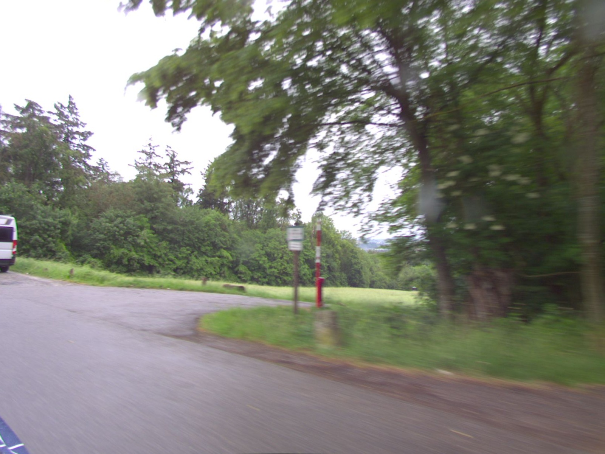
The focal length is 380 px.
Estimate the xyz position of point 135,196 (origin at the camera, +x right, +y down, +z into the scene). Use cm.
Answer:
(-3185, -568, 7049)

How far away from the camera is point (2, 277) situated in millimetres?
15122

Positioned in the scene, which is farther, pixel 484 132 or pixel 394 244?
pixel 394 244

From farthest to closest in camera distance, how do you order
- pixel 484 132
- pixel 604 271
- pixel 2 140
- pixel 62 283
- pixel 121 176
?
pixel 121 176 → pixel 2 140 → pixel 62 283 → pixel 484 132 → pixel 604 271

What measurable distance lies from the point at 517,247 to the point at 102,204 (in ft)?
209

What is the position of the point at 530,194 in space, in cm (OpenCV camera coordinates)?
(447, -63, 763)

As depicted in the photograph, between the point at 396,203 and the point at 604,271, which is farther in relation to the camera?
the point at 396,203

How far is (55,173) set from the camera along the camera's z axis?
55923mm

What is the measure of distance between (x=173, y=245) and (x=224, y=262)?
1025cm

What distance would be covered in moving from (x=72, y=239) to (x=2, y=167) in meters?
13.2

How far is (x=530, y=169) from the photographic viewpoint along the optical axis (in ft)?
31.3

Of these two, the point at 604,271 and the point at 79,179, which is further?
the point at 79,179

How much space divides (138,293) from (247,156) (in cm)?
698

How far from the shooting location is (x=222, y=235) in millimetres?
76117

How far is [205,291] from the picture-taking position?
46.5 feet

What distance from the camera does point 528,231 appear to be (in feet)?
25.2

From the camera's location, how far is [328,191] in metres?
10.6

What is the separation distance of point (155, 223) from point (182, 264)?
8486 mm

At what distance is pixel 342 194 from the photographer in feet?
39.2

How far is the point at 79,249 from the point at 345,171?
5757cm

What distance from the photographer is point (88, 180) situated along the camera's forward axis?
227 feet

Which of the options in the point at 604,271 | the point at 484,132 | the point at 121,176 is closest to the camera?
the point at 604,271

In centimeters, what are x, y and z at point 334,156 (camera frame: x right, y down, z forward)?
(102, -221, 1223)
